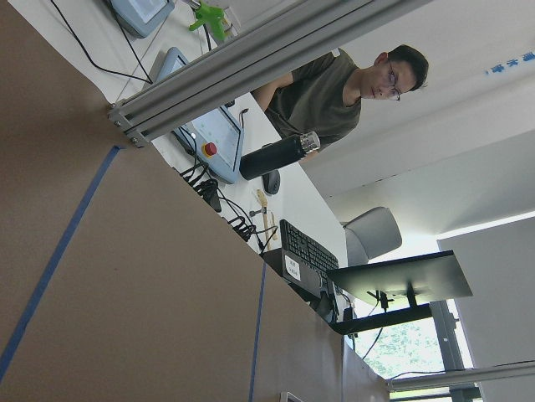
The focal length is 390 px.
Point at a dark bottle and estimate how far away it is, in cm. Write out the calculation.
Pixel: (287, 151)
Endpoints: (274, 143), (283, 166)
Apparent size = sqrt((283 - 274)**2 + (166 - 143)**2) = 25 px
True size ~ 6.7 cm
Depth = focal length * true size / apparent size = 390 * 6.7 / 25 = 104.5 cm
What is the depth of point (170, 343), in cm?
52.2
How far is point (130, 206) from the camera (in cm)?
53.4
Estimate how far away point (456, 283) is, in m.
1.093
